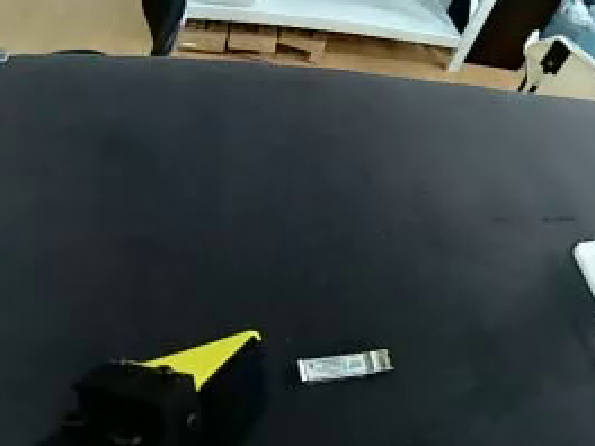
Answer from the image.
Find the real distance, not the image one, between the point at (x=492, y=280) and the point at (x=185, y=422). Report lengths in centimeters. No need to be exact. Tell me briefly.
approx 31 cm
Where along the depth axis is the point at (x=242, y=100), counting from the camera (centimeters)? No need to be exact. Tell me briefly.
The point at (x=242, y=100) sits about 39 cm away.
What's the range from the camera to the point at (x=185, y=422) (centimeters)? No need to be exact. Tell me briefly.
8 cm.
The point at (x=472, y=363): more than 10 cm from the lens or not?
yes
Please tell me the depth of the point at (x=154, y=194) as seen from the camera. Report lengths in centimeters. No need to be exact. Tell me briefly.
The point at (x=154, y=194) sits about 32 cm away.
Estimate how far the point at (x=154, y=194) lies from the point at (x=472, y=363) in the physical scene. Report lengths in centimeters. No need to be exact. Tell me briefly.
Close to 24 cm.
Report the depth value at the point at (x=533, y=30). Report lengths in centimeters. No need to be exact. Tell me briefly.
About 177 cm from the camera.
Roughly how far is the point at (x=221, y=190) from the point at (x=242, y=100) in the actual scene (centimeters)? No need to be exact. Tell me briefly.
They're about 10 cm apart.
